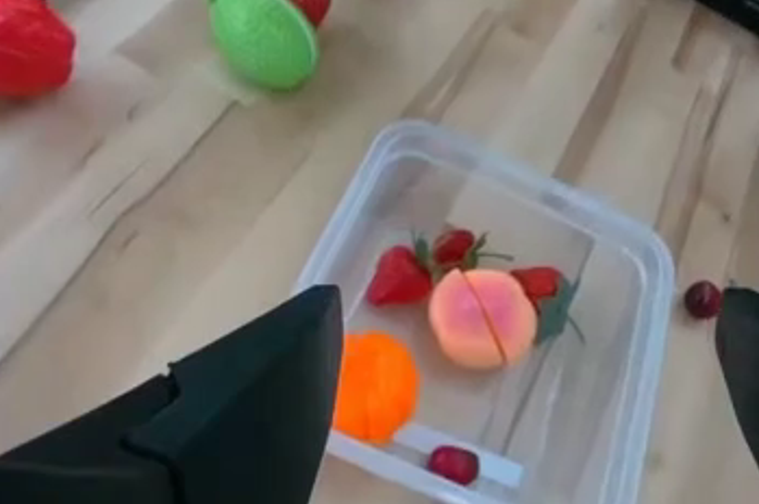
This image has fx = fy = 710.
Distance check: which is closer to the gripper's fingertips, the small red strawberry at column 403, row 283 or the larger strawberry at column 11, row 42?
The small red strawberry.

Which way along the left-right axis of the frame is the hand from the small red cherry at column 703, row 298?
Left.

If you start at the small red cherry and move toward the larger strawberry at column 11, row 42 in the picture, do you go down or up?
Up.

